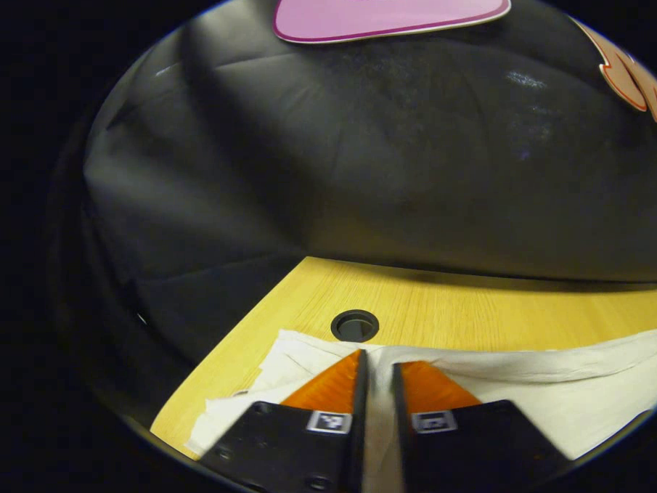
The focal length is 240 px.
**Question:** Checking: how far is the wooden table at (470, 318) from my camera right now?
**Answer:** About 20.4 centimetres.

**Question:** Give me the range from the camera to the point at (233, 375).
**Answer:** About 19.1 centimetres.

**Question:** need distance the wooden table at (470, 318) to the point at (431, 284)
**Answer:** About 7.2 centimetres.

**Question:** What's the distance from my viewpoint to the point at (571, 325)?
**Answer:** About 14.0 centimetres.

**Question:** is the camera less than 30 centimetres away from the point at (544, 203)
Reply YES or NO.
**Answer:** YES.

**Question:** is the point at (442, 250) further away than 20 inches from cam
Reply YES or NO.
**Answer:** NO.

